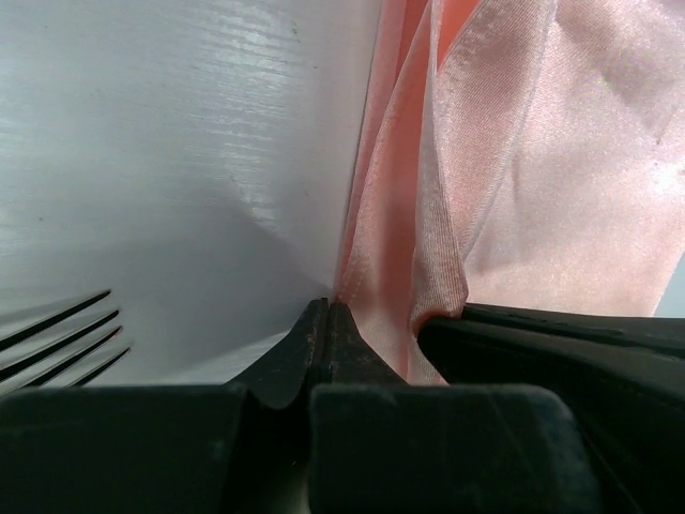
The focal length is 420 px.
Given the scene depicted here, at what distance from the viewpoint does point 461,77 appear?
125 millimetres

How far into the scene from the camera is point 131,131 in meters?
0.098

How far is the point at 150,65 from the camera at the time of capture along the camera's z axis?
0.095 m

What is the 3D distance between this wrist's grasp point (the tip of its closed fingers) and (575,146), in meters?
0.115

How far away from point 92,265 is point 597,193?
18.9cm

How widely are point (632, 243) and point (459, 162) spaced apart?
120 millimetres

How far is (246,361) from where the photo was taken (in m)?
0.144

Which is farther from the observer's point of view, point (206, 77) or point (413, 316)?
point (413, 316)

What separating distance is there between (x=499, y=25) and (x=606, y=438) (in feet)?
0.366

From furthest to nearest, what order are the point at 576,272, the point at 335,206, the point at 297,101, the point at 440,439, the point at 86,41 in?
the point at 576,272 > the point at 335,206 > the point at 297,101 > the point at 86,41 > the point at 440,439

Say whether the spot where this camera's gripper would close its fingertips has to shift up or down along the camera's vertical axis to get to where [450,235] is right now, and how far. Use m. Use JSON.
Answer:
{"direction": "up", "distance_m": 0.024}

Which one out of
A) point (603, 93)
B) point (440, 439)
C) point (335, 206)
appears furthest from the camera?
point (603, 93)

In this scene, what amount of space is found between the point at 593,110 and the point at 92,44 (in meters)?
0.166

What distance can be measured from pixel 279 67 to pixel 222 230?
0.153ft

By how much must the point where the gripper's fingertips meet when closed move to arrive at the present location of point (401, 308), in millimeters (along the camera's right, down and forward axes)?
(26, 0, 0)

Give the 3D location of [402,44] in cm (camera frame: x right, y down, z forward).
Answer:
(1.6, -6.3, 11.9)

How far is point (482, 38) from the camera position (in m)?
0.121

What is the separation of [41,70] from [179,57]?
28 mm

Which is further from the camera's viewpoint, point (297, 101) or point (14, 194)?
point (297, 101)

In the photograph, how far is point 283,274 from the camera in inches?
5.36

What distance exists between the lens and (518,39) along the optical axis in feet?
0.399

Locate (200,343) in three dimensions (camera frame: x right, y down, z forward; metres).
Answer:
(-0.046, 0.025, 0.132)

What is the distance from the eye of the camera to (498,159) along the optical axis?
0.139 meters

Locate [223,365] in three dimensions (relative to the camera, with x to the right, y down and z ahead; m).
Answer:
(-0.041, 0.034, 0.140)

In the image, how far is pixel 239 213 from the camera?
12.0 cm

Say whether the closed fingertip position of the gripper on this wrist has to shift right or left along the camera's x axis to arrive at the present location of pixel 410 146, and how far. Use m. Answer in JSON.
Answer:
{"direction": "right", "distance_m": 0.026}

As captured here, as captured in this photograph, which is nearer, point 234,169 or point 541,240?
point 234,169
